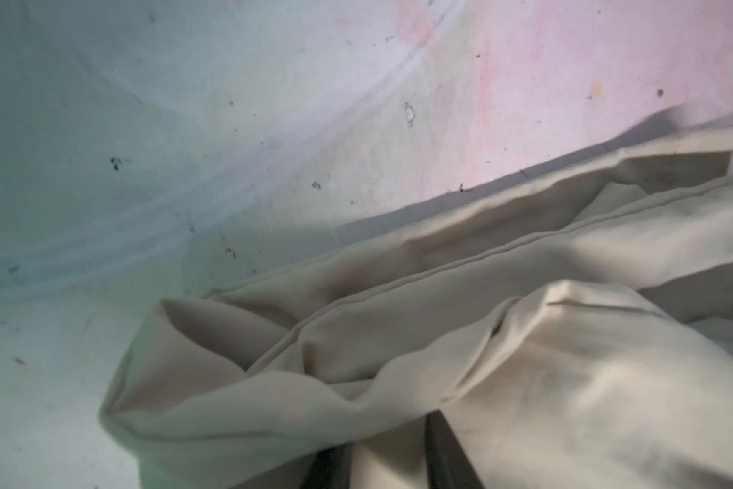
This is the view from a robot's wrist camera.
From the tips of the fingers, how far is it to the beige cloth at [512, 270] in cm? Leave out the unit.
7.3
